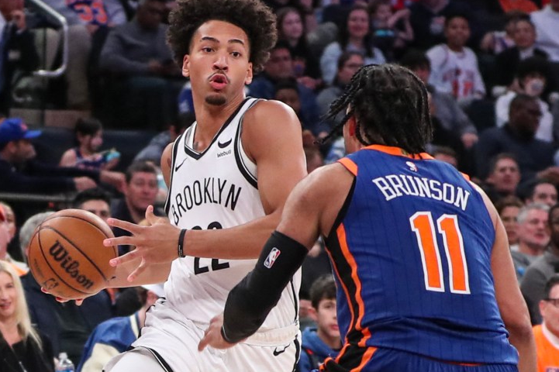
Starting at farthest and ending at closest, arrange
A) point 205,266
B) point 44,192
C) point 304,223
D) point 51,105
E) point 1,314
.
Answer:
point 51,105, point 44,192, point 1,314, point 205,266, point 304,223

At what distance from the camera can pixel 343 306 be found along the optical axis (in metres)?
7.34

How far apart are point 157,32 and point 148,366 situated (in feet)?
51.7

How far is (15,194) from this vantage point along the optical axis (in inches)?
742

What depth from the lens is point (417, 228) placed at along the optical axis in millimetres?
7056

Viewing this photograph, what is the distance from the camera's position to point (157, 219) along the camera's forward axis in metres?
8.52

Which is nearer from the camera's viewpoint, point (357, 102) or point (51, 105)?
point (357, 102)

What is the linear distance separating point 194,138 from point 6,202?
9.53 meters

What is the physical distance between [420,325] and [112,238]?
77.3 inches

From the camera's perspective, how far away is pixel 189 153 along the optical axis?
369 inches

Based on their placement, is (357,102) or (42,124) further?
(42,124)

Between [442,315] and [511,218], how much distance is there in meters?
13.7

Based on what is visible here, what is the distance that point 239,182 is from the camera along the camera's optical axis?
9039 millimetres

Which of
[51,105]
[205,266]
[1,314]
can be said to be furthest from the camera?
[51,105]

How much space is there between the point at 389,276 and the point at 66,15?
681 inches

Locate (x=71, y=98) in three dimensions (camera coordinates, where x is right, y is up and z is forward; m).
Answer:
(-2.02, 0.85, 23.30)

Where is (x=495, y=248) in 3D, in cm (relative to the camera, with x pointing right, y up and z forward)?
(68, -20, 756)

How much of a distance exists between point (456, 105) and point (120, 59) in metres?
4.21

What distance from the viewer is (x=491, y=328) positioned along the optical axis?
7.11 m

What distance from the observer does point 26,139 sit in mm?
19885

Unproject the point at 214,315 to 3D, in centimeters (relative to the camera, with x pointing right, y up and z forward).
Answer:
(-24, -48, 889)

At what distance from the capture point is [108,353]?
14.2 meters

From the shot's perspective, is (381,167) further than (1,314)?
No
